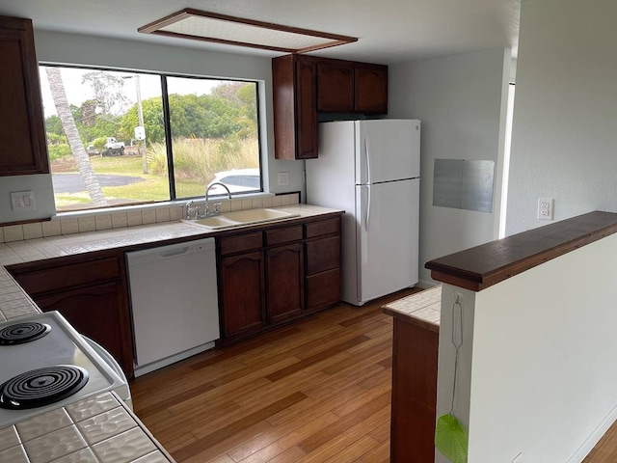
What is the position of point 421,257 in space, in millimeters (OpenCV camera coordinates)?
(1133, 256, 4699)

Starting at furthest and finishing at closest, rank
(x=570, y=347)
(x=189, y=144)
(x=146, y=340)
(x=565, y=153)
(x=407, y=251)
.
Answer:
(x=407, y=251) > (x=189, y=144) > (x=146, y=340) > (x=565, y=153) > (x=570, y=347)

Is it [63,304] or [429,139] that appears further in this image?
[429,139]

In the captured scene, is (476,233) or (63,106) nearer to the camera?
(63,106)

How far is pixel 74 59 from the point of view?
10.2ft

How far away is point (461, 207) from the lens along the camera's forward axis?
169 inches

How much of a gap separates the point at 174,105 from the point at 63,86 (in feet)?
2.59

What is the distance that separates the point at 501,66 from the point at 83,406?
3.92 metres

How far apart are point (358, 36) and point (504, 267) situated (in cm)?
234

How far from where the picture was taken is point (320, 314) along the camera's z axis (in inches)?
161

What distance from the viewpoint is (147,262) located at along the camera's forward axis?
116 inches

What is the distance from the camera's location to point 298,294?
3.89 m

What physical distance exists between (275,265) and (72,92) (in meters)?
1.88

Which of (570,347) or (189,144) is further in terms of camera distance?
(189,144)

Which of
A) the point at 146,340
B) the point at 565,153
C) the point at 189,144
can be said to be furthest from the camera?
the point at 189,144

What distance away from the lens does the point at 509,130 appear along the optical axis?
13.8 feet

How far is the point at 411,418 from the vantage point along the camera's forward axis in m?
1.86

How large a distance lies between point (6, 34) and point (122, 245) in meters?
1.31

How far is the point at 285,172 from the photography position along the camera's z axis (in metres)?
4.40

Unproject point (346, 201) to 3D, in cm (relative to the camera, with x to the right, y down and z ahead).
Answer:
(33, -27, 413)

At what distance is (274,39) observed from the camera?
321 cm

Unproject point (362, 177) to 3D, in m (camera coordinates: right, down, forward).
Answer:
(0.46, -0.45, 3.97)

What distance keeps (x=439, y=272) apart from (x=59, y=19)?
2.60 m
